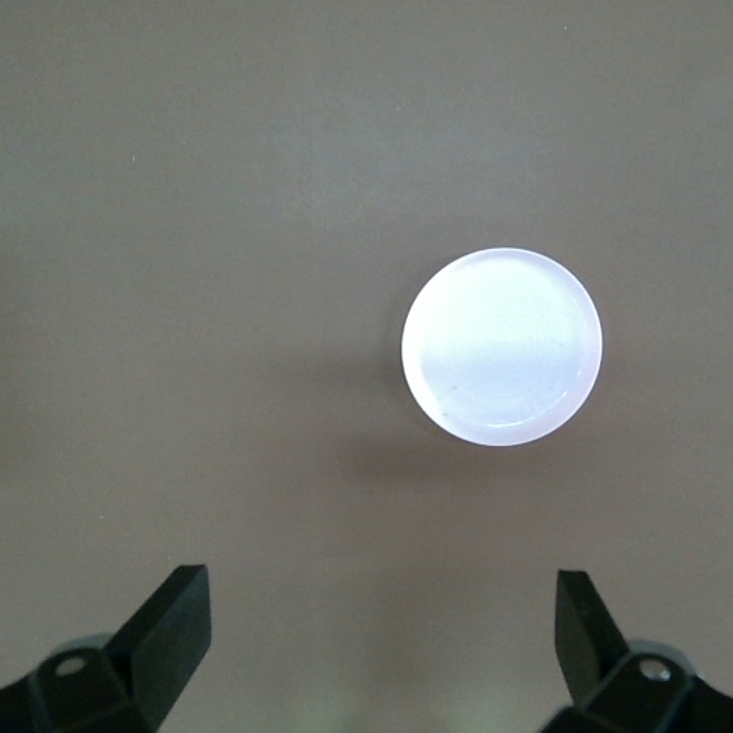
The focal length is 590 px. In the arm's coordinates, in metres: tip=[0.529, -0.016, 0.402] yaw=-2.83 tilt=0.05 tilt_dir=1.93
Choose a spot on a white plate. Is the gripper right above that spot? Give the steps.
White plate: at (503, 335)
Spot straight below the gripper: (410, 363)
Error right in the picture ≈ 0.088 m
Error up in the picture ≈ 0.024 m
Picture right, in the arm's axes = (cos(yaw), sin(yaw)) = (cos(-2.83), sin(-2.83)) = (-0.952, -0.307)
Picture up, in the arm's axes = (-sin(yaw), cos(yaw)) = (0.307, -0.952)
Move = error right * picture right + error up * picture up = 0.088 * (-0.952, -0.307) + 0.024 * (0.307, -0.952) = (-0.076, -0.050) m
Target = tip + move = (0.529, -0.016) + (-0.076, -0.050) = (0.453, -0.066) m
Distance to move = sqrt((-0.076)^2 + (-0.050)^2) = 0.091 m
Lined up (within 0.02 m)? 0.091 >= 0.02, so no
